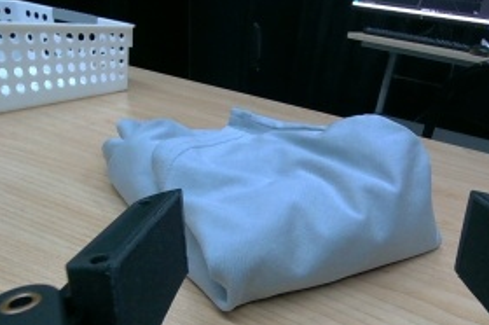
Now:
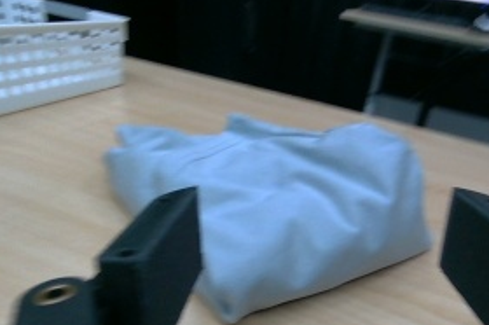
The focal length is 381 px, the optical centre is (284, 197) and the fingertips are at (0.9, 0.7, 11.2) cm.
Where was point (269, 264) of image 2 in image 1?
[270, 247]
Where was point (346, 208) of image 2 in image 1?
[351, 195]
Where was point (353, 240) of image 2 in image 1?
[359, 227]
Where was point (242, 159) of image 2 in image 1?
[243, 150]
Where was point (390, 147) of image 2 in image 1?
[397, 136]
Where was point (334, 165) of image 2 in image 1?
[339, 154]
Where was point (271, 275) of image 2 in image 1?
[271, 258]
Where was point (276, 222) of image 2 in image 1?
[277, 206]
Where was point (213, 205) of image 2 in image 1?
[213, 189]
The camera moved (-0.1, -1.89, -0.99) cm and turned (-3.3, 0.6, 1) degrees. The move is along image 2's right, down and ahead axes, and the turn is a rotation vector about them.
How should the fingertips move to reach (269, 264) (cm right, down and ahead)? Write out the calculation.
Same point in image 1: (270, 247)
Lens distortion: small
With the camera's turn undone = (270, 247) rotated by (3.3, -0.6, -1) degrees = (267, 225)
Shift in y = 225 - 264 = -39 px
Pixels from centre = 225 - 197 = 28 px
Depth = (focal length * move down - pixels from centre * move ahead) / shift = (381 * (-1.89) - 28 * (-0.99)) / (-39) = (-720.09 - (-27.72)) / (-39) = -692.37 / (-39) = 17.8 cm
Right of the camera = (x - centre x) * depth / focal length = (269 - 284) * 17.8 / 381 = -0.7 cm
Down from the camera = (y - centre y) * depth / focal length = (264 - 197) * 17.8 / 381 = 3.1 cm
Offset = (right, down, depth) - fingertips = (-0.7, 3.1, 17.8) - (0.9, 0.7, 11.2) = (-1.6, 2.4, 6.6) cm
Between the fingers? no
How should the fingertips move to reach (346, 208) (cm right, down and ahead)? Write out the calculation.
Same point in image 1: (351, 195)
Lens distortion: small
With the camera's turn undone = (351, 195) rotated by (3.3, -0.6, -1) degrees = (347, 172)
Shift in y = 172 - 208 = -36 px
Pixels from centre = 172 - 197 = -25 px
Depth = (focal length * move down - pixels from centre * move ahead) / shift = (381 * (-1.89) - (-25) * (-0.99)) / (-36) = (-720.09 - 24.75) / (-36) = -744.84 / (-36) = 20.7 cm
Right of the camera = (x - centre x) * depth / focal length = (346 - 284) * 20.7 / 381 = 3.4 cm
Down from the camera = (y - centre y) * depth / focal length = (208 - 197) * 20.7 / 381 = 0.6 cm
Offset = (right, down, depth) - fingertips = (3.4, 0.6, 20.7) - (0.9, 0.7, 11.2) = (2.5, -0.1, 9.5) cm
Between the fingers? no
